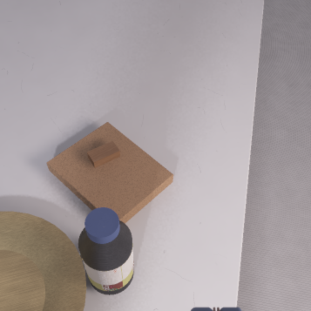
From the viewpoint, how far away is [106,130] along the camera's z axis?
1.780 ft

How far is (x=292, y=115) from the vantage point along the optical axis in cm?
176.4

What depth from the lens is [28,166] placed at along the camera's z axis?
0.526m

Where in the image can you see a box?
(112, 178)

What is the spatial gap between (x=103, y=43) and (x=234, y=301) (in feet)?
1.631

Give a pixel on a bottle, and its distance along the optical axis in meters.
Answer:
[107,251], 0.342 meters

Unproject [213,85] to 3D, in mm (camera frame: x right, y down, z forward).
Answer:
(100, -120, 640)

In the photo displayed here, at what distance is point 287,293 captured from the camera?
1.238m

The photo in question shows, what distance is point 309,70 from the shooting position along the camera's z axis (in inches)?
77.62

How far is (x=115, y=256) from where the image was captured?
0.347m

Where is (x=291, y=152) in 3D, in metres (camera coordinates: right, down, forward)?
(0.613, -0.016, 1.625)

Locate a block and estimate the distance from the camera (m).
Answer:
(104, 154), 0.501 m

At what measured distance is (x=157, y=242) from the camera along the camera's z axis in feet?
1.514

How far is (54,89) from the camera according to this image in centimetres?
61.8

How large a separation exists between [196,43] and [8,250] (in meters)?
0.485
